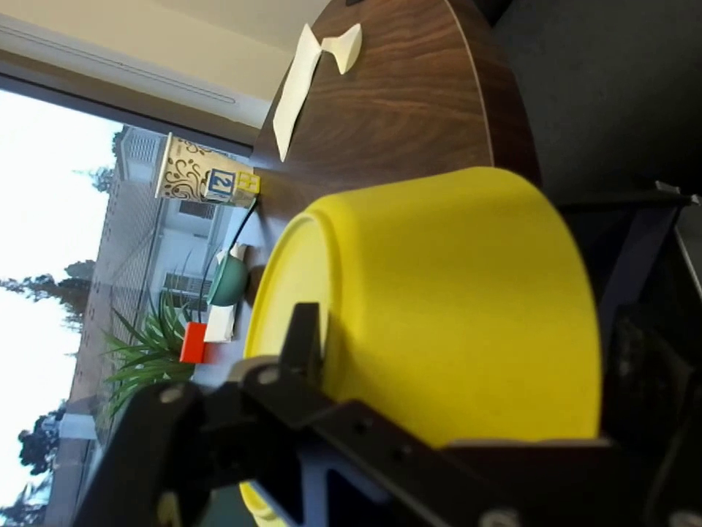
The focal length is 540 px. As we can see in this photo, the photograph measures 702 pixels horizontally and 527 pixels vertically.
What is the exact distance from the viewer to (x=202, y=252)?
1784mm

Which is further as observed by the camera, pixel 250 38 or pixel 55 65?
pixel 250 38

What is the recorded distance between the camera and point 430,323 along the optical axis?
142mm

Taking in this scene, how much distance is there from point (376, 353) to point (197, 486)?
52mm

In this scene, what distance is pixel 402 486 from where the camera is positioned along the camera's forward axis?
0.077 meters

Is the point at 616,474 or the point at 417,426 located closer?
the point at 616,474

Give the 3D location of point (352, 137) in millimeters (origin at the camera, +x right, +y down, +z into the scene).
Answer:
(1, -91, 385)

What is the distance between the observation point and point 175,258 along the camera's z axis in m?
1.742

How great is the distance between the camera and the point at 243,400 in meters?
0.114

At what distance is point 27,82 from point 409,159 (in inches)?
65.82

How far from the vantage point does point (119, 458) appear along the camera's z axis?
91mm

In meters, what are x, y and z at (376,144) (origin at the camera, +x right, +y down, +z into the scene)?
(0.016, -0.075, 0.340)

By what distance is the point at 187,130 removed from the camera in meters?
1.734

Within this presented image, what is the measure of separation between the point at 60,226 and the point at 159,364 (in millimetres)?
751

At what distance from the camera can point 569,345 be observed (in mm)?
142

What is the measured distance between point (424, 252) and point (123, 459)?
9.2 cm

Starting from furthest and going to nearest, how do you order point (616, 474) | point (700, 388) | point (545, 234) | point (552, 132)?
point (552, 132) > point (545, 234) > point (700, 388) > point (616, 474)

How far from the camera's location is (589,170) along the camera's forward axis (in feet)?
3.663

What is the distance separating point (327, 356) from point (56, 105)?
1.797 metres

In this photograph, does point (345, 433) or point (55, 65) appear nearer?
point (345, 433)

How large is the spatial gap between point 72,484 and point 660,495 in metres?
1.674

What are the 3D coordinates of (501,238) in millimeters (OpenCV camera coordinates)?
(44, -7, 154)

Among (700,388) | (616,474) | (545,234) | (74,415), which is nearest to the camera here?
(616,474)
